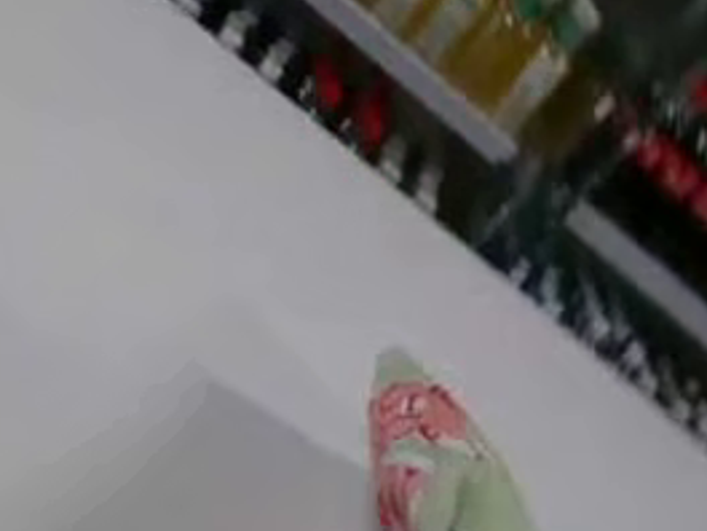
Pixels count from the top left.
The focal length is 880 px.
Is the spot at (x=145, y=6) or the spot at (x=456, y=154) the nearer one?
spot at (x=145, y=6)
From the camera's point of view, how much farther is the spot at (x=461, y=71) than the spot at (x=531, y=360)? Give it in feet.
2.4
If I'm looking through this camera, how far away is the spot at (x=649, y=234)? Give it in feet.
4.4
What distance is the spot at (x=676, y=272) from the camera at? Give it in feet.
4.4
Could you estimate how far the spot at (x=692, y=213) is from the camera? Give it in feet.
4.3
